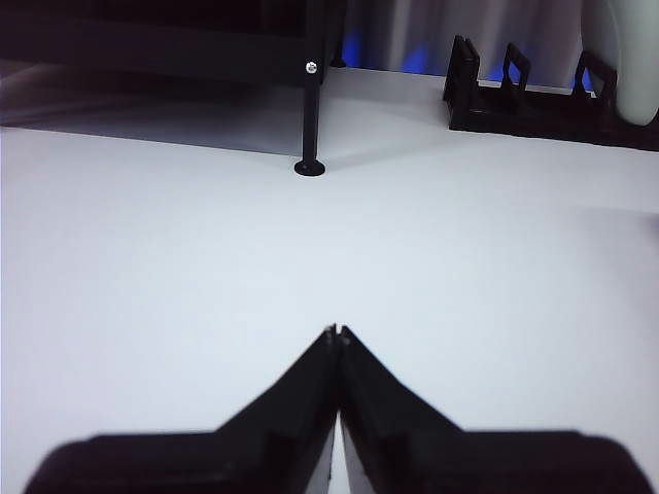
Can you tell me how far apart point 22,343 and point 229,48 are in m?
0.24

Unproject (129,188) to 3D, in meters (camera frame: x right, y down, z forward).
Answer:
(-0.170, -0.048, 0.385)

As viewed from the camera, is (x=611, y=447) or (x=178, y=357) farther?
(x=178, y=357)

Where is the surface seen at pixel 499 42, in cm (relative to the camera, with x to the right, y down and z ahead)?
(24.5, -31.0, 70.9)

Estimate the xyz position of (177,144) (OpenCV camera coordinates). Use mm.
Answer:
(-156, -101, 460)

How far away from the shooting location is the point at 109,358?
245mm

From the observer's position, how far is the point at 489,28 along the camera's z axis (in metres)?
0.70

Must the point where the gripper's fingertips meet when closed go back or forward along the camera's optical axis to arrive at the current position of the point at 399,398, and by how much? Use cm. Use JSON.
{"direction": "back", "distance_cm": 4.4}

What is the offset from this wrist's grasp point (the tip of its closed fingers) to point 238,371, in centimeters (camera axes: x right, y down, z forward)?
(-5.2, 3.8, 11.2)

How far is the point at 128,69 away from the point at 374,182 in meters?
0.22

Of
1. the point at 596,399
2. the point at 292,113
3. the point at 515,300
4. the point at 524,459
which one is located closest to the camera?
the point at 524,459

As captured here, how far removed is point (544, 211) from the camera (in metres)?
0.40

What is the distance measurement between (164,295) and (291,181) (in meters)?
0.17

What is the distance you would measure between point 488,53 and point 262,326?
0.63 meters

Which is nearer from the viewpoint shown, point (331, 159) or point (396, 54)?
point (331, 159)

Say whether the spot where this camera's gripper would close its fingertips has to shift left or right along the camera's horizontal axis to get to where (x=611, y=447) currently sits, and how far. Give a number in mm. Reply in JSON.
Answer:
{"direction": "right", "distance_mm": 32}

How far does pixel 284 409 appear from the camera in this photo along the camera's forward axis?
0.280ft

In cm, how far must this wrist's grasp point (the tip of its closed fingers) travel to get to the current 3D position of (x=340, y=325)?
14.5

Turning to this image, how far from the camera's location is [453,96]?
58.4 centimetres

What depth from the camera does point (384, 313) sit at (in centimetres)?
28.8

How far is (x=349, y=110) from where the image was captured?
576 millimetres

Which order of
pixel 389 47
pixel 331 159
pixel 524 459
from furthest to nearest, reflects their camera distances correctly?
pixel 389 47
pixel 331 159
pixel 524 459

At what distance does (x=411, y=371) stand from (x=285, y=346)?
0.230 ft

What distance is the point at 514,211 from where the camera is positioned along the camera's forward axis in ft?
1.31

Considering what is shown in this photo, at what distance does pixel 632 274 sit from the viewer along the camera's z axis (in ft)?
1.10

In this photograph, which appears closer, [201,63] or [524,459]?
[524,459]

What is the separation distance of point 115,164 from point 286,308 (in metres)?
0.24
